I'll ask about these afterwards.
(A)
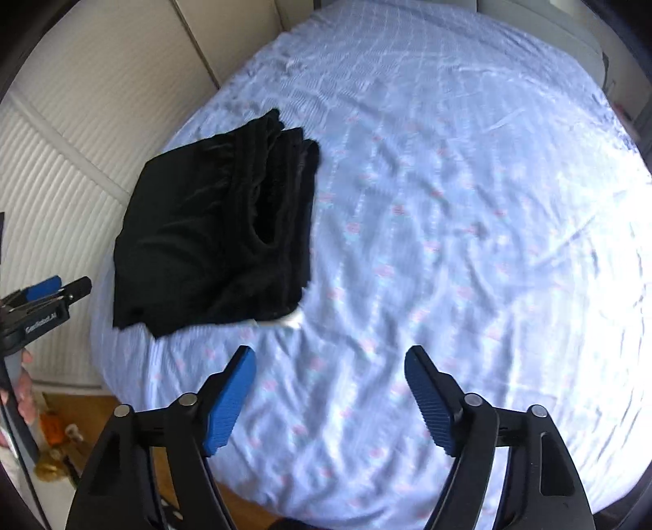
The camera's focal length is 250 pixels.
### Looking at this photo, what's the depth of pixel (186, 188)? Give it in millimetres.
around 311 mm

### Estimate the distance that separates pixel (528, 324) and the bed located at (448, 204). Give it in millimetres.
around 200 mm

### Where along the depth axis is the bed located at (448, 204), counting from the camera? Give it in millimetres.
around 314 mm

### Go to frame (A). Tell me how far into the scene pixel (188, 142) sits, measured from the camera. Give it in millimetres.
around 472 mm

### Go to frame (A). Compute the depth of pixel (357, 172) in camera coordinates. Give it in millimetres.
around 353 mm

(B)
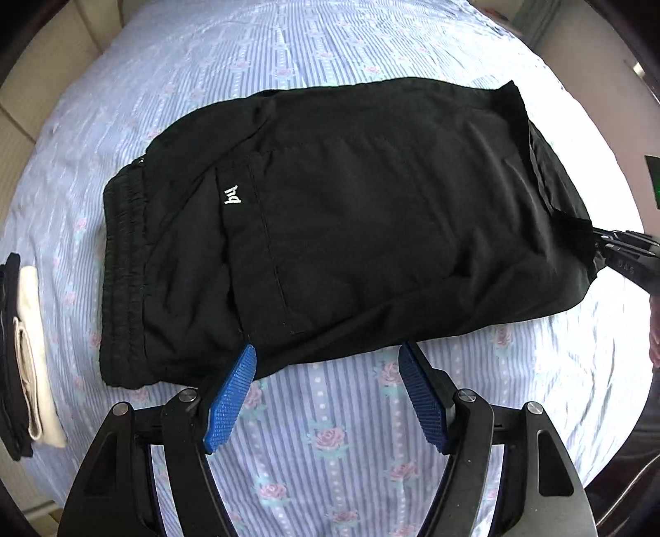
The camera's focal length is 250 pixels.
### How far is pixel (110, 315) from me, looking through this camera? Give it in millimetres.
around 137 mm

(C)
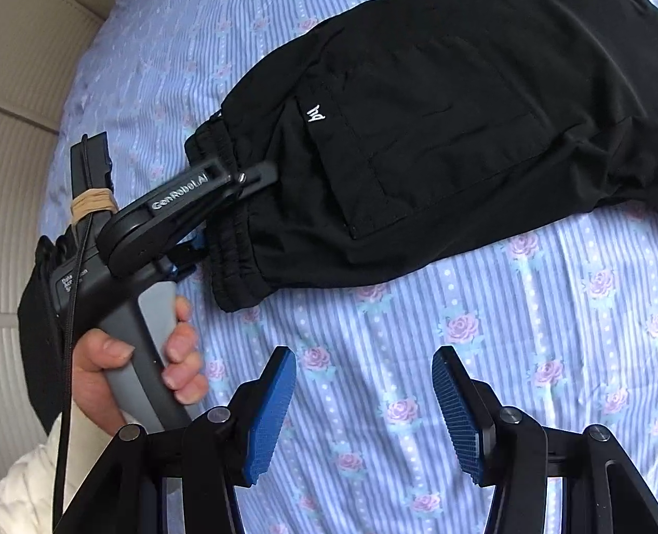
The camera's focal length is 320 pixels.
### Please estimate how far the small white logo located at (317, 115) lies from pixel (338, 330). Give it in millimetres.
around 153 mm

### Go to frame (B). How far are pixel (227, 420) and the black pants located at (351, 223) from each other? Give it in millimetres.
around 138 mm

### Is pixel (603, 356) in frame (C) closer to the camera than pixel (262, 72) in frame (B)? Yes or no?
yes

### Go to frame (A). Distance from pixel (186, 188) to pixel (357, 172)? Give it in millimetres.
around 260 mm

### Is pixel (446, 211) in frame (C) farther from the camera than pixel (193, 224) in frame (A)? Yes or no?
no

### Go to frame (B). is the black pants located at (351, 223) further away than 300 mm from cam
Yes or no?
no

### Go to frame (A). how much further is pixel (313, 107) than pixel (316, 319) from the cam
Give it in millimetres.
around 108 mm

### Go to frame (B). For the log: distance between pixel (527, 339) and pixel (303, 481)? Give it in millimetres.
around 209 mm

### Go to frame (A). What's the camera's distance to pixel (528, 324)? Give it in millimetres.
around 246 mm

